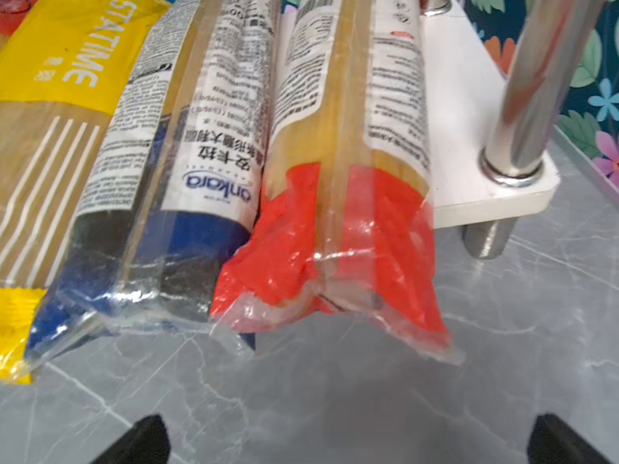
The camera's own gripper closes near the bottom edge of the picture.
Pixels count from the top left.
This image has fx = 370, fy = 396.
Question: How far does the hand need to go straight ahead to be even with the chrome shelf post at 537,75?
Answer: 3.3 in in the pointing direction.

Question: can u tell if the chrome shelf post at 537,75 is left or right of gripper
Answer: My answer: right.

